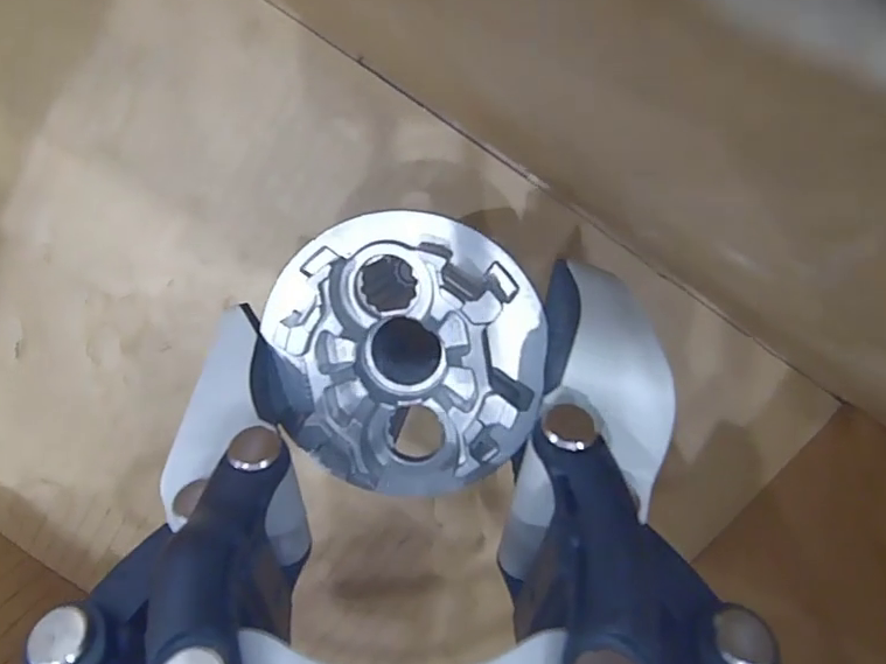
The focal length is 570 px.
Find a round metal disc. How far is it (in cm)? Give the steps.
Pixel: (399, 320)
Opposite edges: (374, 213), (446, 491)
Apparent span = sqrt((446 - 374)^2 + (491 - 213)^2) = 287 px
Physical span ≈ 5.6 cm
Depth = focal length * physical span / apparent span = 570 * 5.6 / 287 = 11.1 cm
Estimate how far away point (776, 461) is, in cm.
17.1
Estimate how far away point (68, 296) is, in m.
0.185
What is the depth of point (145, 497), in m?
0.196
